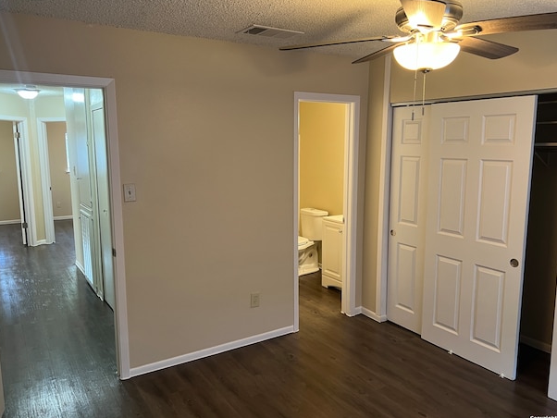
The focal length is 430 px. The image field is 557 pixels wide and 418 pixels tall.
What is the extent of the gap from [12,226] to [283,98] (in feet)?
25.2

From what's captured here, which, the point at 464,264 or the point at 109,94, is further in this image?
the point at 464,264

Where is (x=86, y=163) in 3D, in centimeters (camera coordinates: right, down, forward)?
(-208, -50, 466)

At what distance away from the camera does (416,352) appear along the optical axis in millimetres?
3500

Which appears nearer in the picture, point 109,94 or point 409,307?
point 109,94

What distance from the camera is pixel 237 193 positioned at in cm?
339

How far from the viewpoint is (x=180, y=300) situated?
3.27m

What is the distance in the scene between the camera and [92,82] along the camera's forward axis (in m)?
2.73

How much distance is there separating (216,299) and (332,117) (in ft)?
8.88

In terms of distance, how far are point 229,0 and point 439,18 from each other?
1.12 m

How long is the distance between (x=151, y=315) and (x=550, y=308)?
3.11 m

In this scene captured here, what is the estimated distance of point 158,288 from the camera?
10.4 ft

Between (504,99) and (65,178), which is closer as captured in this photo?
(504,99)

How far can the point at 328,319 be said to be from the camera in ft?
13.6

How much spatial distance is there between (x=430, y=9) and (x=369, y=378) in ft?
8.16

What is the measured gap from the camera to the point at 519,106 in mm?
2859

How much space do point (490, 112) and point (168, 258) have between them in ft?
8.29

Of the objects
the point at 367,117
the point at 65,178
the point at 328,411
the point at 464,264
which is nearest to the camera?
the point at 328,411

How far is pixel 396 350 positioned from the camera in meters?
3.54

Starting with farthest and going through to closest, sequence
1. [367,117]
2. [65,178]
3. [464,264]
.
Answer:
[65,178] → [367,117] → [464,264]

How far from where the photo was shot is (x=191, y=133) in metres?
3.13

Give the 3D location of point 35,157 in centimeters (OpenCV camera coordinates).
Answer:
(-395, -83, 698)

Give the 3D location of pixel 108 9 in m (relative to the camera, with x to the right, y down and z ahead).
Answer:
(-0.96, -1.12, 2.42)
